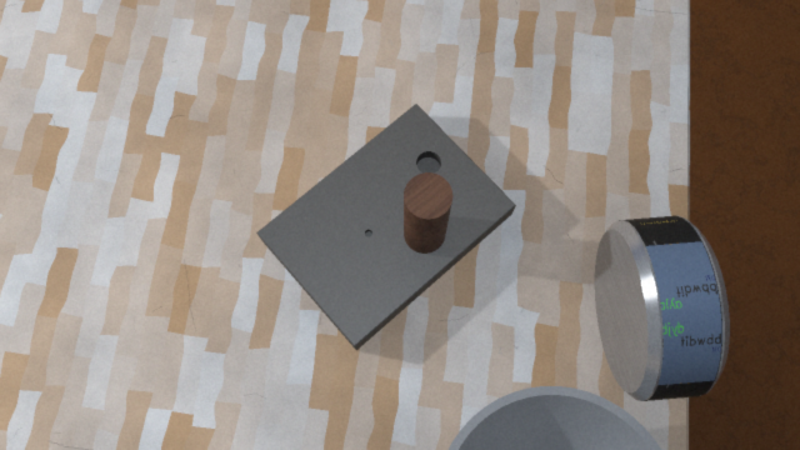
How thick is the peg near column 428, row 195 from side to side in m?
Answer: 0.022
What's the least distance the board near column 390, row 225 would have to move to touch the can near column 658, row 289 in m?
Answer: 0.048
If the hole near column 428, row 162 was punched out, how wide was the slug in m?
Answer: 0.014
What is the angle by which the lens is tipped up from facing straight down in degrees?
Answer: 17
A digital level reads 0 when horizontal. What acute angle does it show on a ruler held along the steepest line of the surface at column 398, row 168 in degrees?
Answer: 0
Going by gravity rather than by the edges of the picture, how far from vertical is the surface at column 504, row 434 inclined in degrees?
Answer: 47
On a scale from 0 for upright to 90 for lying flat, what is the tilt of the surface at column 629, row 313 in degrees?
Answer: 0
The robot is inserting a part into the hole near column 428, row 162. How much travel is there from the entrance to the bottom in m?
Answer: 0.009
